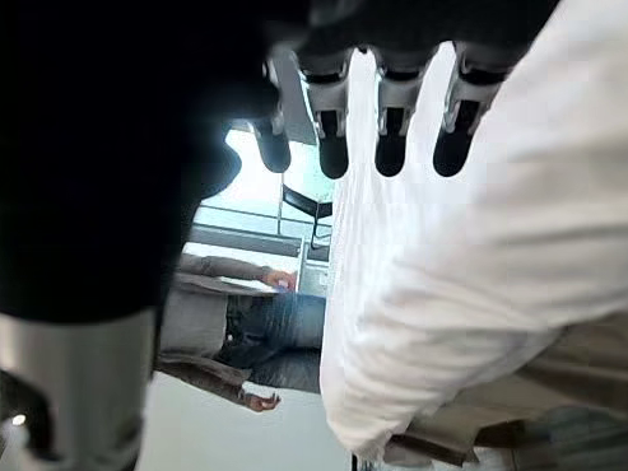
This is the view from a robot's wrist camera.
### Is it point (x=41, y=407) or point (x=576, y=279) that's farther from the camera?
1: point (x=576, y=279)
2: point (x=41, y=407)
1: point (x=576, y=279)

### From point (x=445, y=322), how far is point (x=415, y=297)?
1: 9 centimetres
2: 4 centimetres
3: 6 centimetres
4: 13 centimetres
2: 4 centimetres

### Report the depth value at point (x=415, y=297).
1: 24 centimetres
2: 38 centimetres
2: 38 centimetres

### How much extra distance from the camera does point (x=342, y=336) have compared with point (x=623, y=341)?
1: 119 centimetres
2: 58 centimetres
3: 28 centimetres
3: 28 centimetres

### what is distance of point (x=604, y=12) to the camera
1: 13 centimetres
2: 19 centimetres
2: 19 centimetres

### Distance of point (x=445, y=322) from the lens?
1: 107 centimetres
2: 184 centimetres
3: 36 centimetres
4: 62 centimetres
3: 36 centimetres

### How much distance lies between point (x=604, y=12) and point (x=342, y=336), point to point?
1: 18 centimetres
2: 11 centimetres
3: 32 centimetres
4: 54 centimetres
4: 54 centimetres

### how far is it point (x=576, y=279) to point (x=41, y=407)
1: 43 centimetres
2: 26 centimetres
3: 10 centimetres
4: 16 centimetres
2: 26 centimetres

